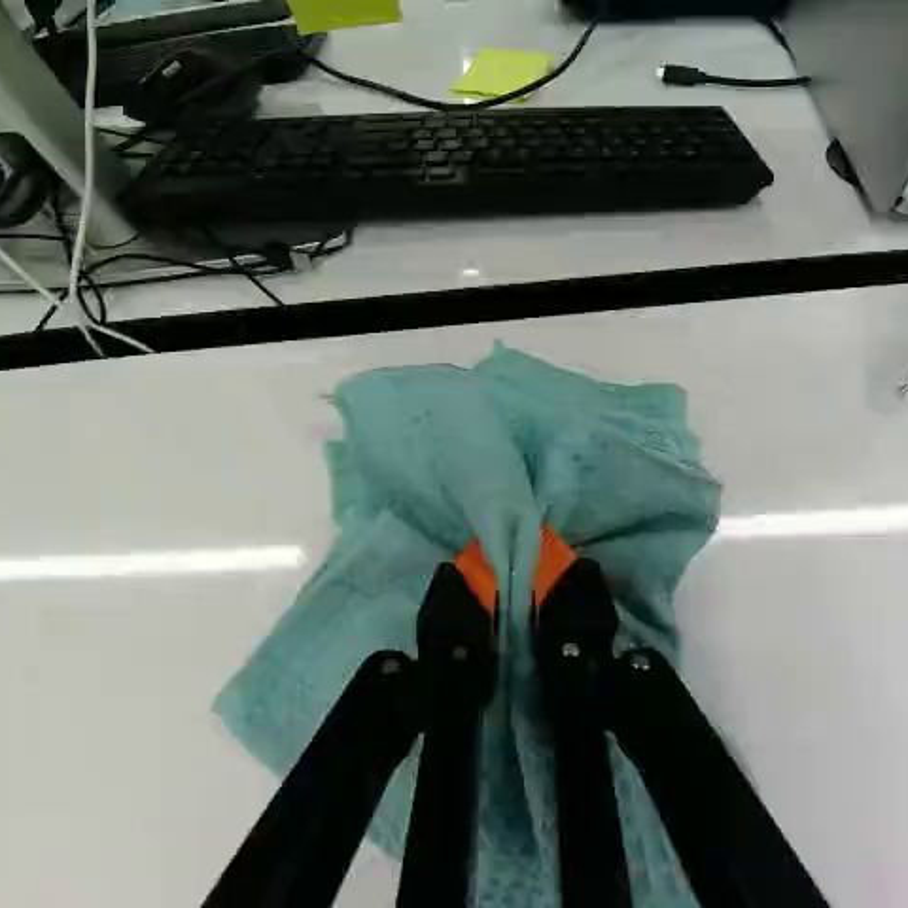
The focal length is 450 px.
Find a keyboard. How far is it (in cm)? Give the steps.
Location: (458, 165)
Edges: (117, 197), (748, 140)
Size in pixels = √((748 - 117)² + (197 - 140)²) = 634 px
Physical size ≈ 43.9 cm
Distance from the camera = focal length × physical size / size in pixels = 450 × 43.9 / 634 = 31.2 cm
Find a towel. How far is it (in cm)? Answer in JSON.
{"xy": [617, 445], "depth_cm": 19.6}
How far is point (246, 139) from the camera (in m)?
0.33
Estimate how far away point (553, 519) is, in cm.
18.1
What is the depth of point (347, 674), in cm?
17.0
